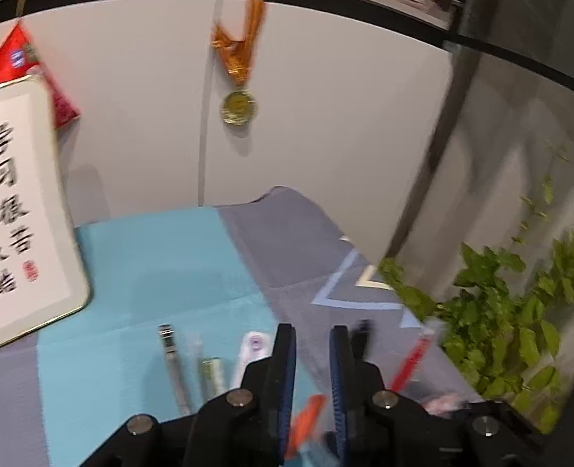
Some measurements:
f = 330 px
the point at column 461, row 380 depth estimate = 11.2 in
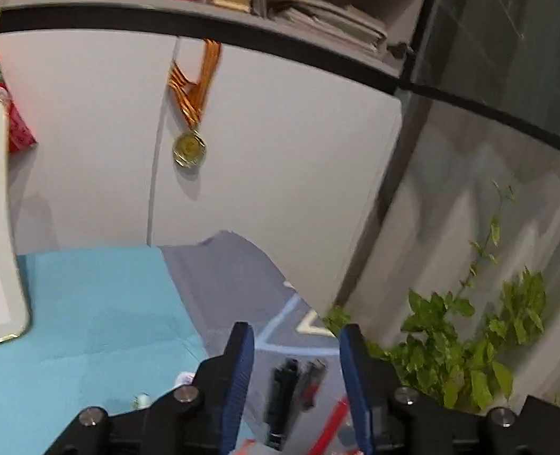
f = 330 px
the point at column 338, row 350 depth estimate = 14.0 in
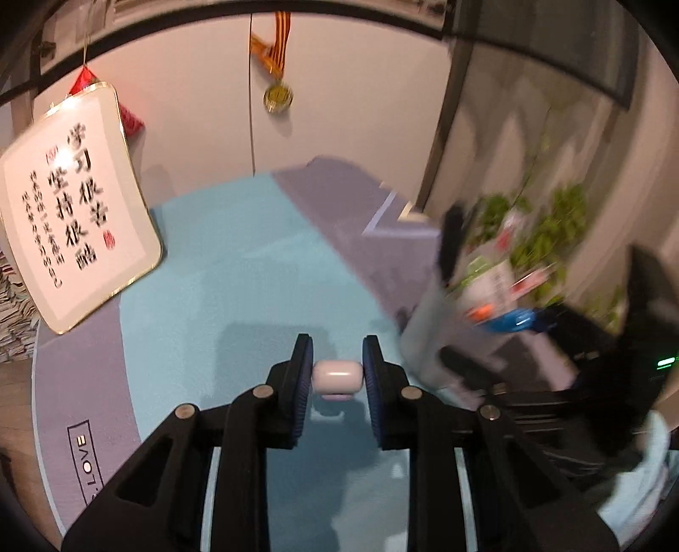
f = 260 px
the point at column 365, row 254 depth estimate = 11.5 in
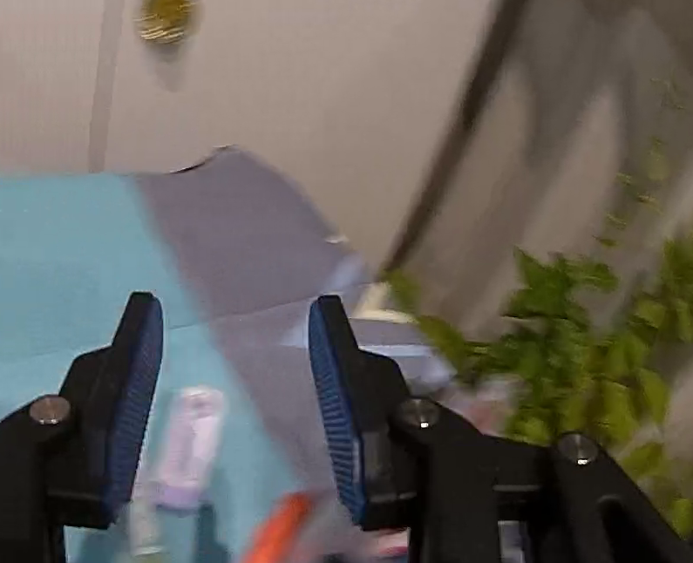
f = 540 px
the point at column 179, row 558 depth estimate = 9.1 in
